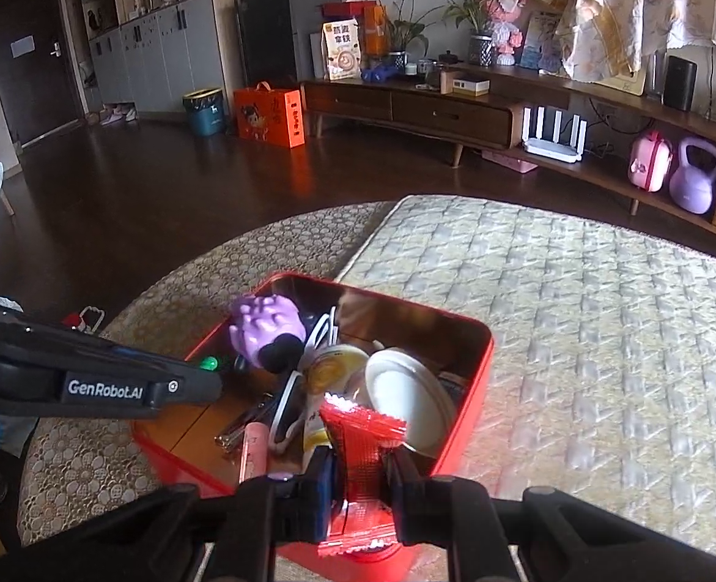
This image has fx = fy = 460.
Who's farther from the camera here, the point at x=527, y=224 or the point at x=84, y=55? point at x=84, y=55
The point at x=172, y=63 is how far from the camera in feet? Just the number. 9.5
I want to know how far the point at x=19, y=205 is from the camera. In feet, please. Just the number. 7.9
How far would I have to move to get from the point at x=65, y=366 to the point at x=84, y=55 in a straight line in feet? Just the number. 17.9
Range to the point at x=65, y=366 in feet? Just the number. 0.4
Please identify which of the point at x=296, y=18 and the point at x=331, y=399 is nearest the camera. point at x=331, y=399
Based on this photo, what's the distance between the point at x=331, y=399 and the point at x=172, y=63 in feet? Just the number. 11.6
